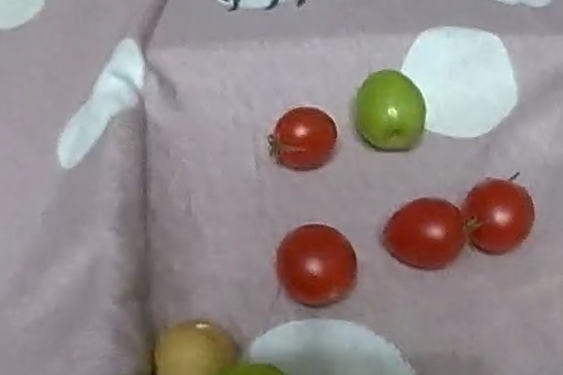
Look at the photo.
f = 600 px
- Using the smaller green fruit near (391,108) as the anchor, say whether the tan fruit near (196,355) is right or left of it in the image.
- Left.
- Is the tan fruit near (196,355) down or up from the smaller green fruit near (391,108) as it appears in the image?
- Down.
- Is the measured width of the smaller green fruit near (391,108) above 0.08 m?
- No.
